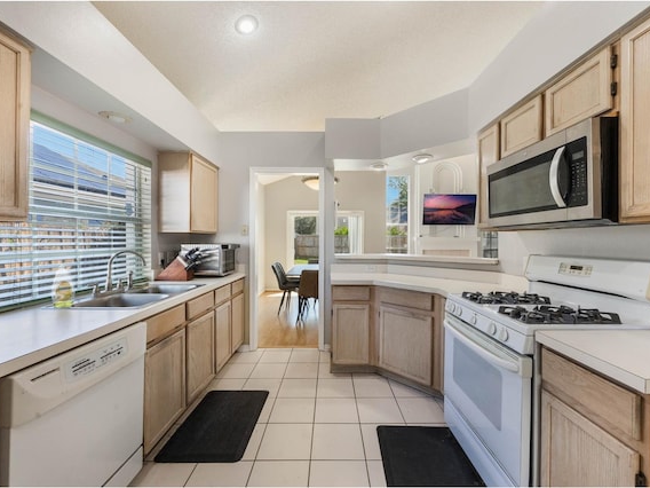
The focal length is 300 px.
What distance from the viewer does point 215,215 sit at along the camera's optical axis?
329 centimetres

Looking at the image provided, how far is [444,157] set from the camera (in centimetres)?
284

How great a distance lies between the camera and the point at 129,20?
203 centimetres

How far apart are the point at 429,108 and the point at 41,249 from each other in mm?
2864

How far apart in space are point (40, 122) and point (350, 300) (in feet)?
7.64

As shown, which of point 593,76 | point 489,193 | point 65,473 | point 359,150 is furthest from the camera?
point 359,150

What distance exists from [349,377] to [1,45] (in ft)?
9.23

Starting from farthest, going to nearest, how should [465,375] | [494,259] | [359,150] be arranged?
[359,150] > [494,259] > [465,375]

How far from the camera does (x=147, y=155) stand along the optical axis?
2.67 m

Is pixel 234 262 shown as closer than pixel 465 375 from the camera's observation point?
No

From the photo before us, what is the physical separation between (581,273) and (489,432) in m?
0.89

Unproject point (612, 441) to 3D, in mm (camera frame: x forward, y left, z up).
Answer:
(835, -815, -559)

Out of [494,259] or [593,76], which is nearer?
[593,76]

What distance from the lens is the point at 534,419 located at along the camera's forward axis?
1.15m

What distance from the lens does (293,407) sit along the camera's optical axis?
86.7 inches

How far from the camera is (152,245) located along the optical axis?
280 centimetres

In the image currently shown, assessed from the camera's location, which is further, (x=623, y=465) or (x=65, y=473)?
(x=65, y=473)

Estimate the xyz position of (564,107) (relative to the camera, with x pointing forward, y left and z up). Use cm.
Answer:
(144, -116, 66)

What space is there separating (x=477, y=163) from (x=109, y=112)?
251 centimetres

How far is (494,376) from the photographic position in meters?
1.35

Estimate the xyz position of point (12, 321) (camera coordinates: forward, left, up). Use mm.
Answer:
(1358, 1348, -334)

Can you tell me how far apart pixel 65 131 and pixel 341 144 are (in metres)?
2.09

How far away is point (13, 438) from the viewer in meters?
0.93
